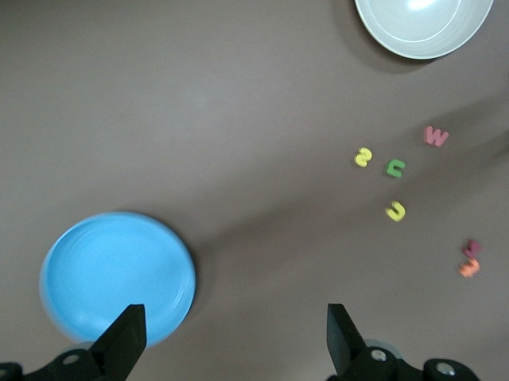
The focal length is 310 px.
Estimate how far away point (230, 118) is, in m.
0.419
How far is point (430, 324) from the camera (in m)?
0.506
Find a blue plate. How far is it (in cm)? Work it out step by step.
Location: (117, 259)
Edges: (41, 272), (194, 283)
Apparent size = √((194 − 41)² + (283 − 272)²) = 153 px
True size ≈ 19.9 cm
Distance = focal length × true size ÷ apparent size = 310 × 19.9 ÷ 153 = 40.3 cm
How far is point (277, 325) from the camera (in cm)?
47.6
